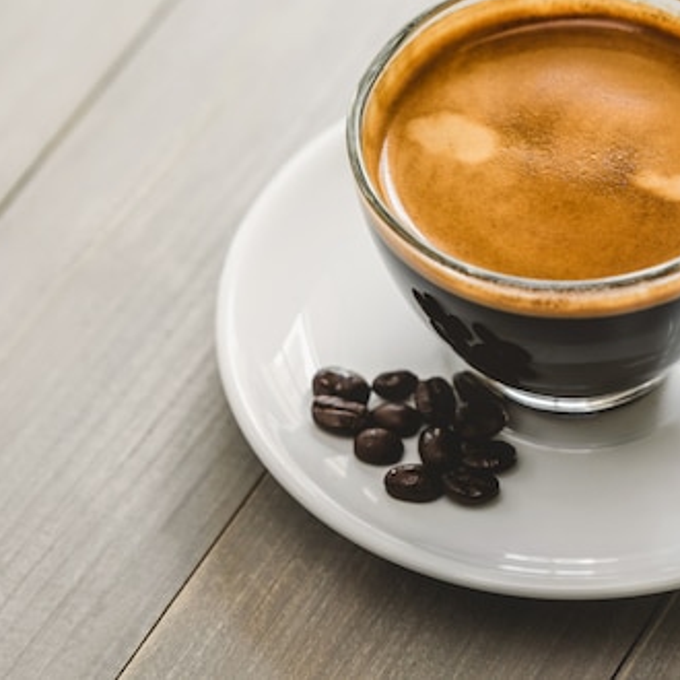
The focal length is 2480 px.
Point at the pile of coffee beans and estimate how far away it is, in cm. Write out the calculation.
Position in the image: (425, 417)
Edges: (312, 388), (512, 466)
Apparent span = sqrt((512 - 312)**2 + (466 - 388)**2) = 215 px
Real span ~ 3.9 cm
Depth = focal length * real span / apparent span = 2480 * 3.9 / 215 = 45.0 cm
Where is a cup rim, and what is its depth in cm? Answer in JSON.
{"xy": [582, 285], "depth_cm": 41.2}
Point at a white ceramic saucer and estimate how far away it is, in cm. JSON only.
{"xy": [582, 472], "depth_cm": 44.2}
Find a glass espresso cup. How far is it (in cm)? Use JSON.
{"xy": [590, 188], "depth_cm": 43.9}
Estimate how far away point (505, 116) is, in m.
0.45
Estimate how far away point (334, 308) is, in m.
0.47
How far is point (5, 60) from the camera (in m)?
0.53
